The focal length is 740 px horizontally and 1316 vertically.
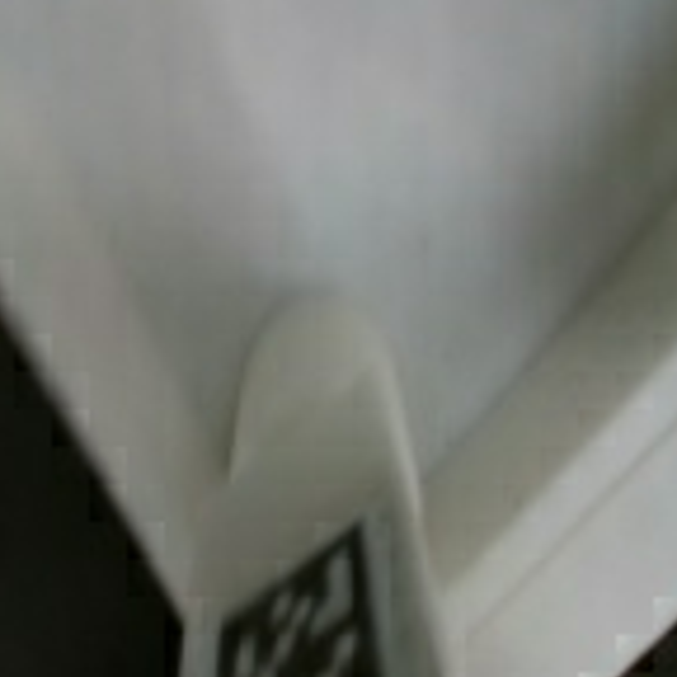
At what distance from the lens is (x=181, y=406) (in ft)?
0.486

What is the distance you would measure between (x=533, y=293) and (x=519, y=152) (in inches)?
0.65

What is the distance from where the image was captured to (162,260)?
143mm

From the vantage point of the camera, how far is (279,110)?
13.9 centimetres

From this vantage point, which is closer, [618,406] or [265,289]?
[618,406]

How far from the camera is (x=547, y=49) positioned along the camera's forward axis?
140mm

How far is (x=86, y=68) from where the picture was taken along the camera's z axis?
0.445ft

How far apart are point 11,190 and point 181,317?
32 millimetres

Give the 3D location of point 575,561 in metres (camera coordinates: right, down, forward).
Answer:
(0.042, 0.022, 0.130)

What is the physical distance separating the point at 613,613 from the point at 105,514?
101mm

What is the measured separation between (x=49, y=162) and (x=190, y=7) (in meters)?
0.030

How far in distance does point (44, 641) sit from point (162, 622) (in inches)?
0.97

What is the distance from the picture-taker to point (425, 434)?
0.153m

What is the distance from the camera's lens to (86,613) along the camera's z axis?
0.159 metres

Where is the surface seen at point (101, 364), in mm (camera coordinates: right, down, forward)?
(-44, 3, 141)

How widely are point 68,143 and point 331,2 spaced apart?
0.050 m

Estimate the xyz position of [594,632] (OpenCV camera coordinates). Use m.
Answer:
(0.047, 0.030, 0.133)

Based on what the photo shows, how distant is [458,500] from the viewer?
0.144 meters

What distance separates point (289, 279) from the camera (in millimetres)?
145
